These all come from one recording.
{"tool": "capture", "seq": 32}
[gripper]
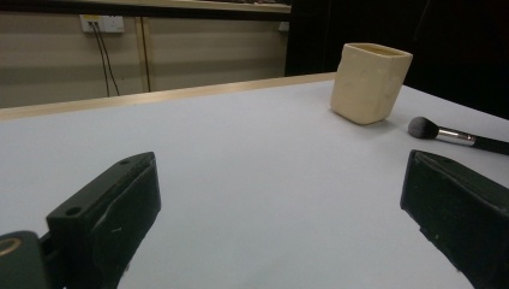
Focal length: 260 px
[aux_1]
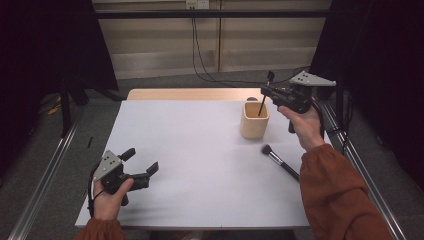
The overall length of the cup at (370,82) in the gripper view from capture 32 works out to 13 centimetres.
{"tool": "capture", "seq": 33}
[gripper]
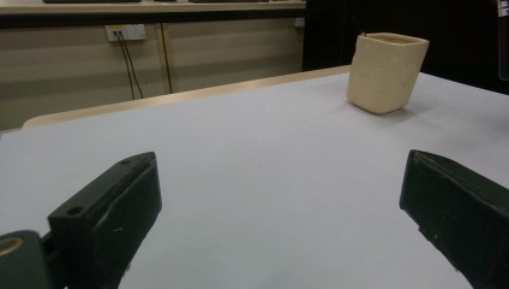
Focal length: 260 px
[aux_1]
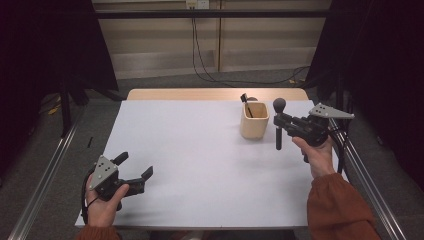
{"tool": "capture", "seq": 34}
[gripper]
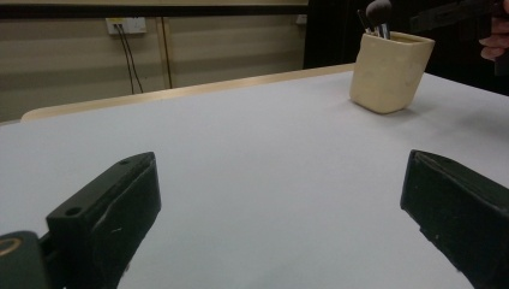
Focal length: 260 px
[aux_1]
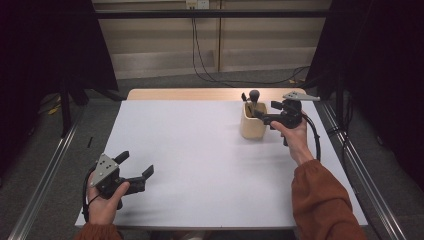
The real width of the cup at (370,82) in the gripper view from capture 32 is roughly 9 centimetres.
